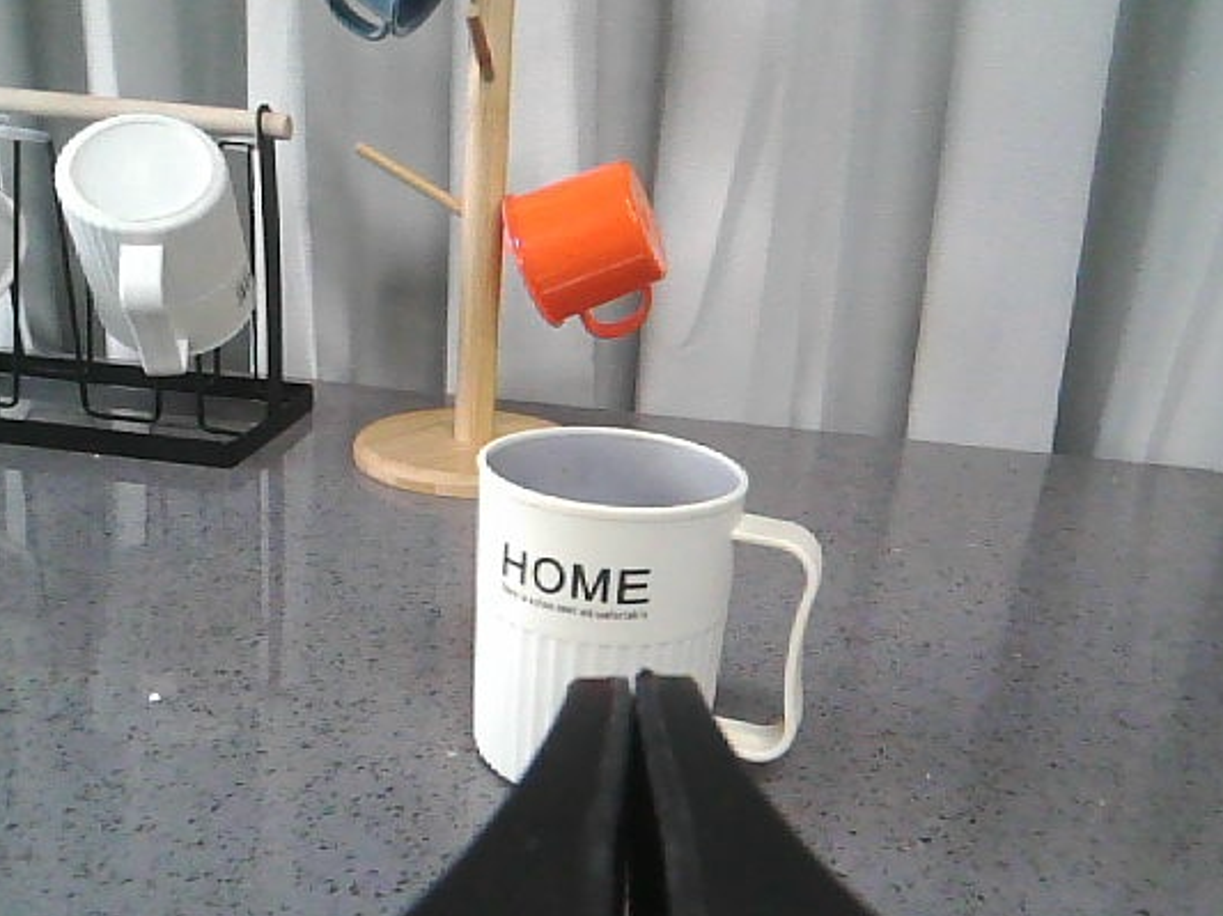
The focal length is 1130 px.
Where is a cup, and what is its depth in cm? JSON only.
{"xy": [143, 184], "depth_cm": 54.2}
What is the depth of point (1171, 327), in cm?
72.9
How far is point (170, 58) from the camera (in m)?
0.74
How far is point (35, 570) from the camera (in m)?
0.47
